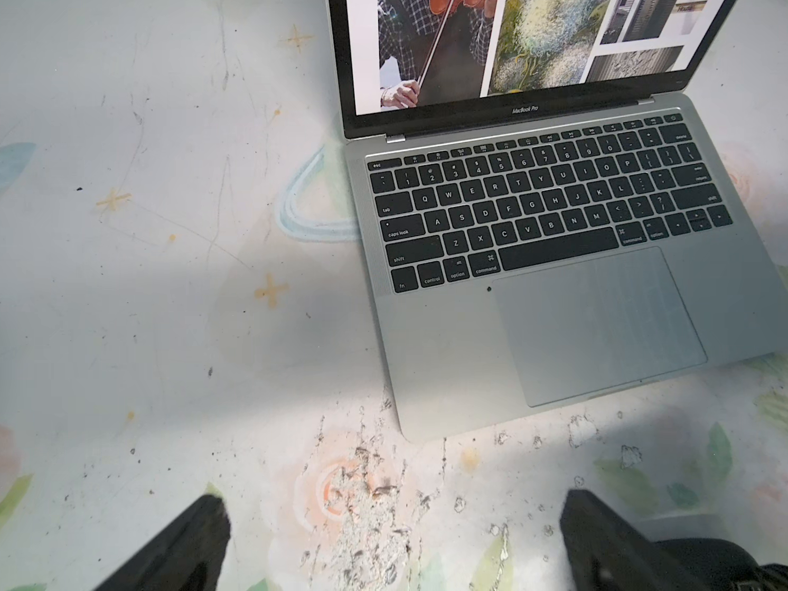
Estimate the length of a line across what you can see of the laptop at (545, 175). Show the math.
Physical size ≈ 31.1 cm
Opposite edges: (354, 201), (717, 153)
Apparent size = √((717 − 354)² + (201 − 153)²) = 366 px
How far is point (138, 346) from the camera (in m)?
0.235
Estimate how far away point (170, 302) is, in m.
0.244
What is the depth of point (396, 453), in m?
0.229
